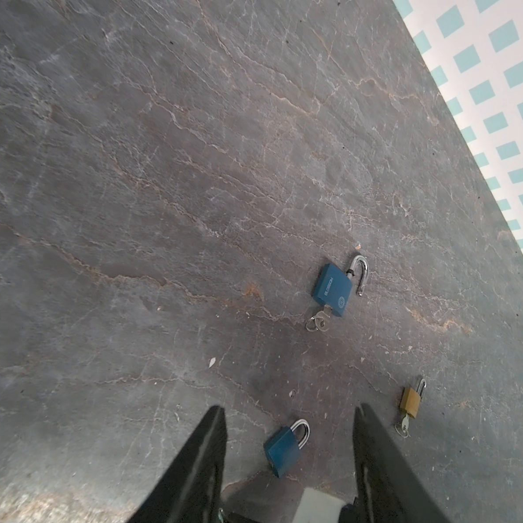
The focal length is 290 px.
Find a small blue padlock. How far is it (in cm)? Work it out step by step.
Location: (283, 449)
Opposite edges: (269, 463), (308, 425)
Span in pixels = √((308 - 269)² + (463 - 425)²) = 54 px
Real span ≈ 4.7 cm
Depth = focal length × real span / span in pixels = 290 × 4.7 / 54 = 25.2 cm
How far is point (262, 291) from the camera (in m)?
0.249
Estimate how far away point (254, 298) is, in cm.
24.4
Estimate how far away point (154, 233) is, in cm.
20.3
